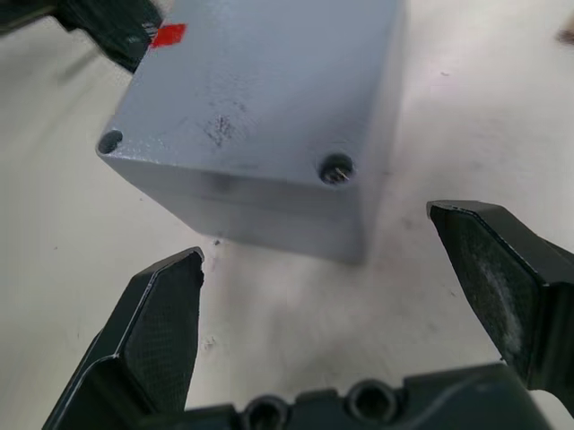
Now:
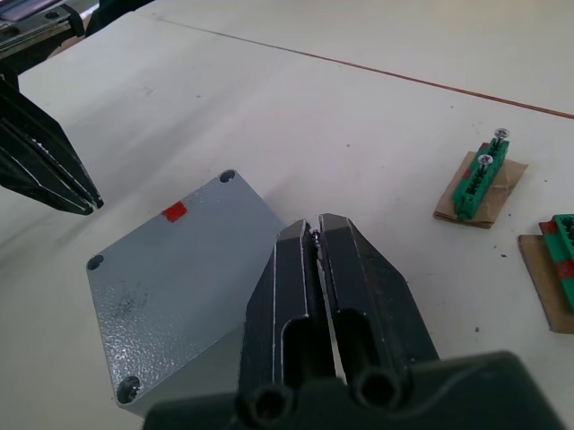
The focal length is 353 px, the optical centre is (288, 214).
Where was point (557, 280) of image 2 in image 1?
out of view
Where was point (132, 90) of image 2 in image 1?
out of view
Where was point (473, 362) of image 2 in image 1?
on the gripper
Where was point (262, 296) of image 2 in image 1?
on the gripper
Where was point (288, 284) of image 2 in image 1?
on the gripper
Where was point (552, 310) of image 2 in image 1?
out of view
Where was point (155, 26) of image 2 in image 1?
out of view
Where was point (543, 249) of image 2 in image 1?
out of view
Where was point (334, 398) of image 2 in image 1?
on the gripper
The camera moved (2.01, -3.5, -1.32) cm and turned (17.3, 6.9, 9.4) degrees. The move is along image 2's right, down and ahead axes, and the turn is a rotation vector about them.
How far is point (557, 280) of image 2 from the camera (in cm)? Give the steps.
Same point in image 1: out of view, so can't triangulate
Depth ≈ 15.8 cm
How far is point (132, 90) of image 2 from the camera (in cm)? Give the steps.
Same point in image 1: out of view, so can't triangulate
Depth ≈ 36.2 cm
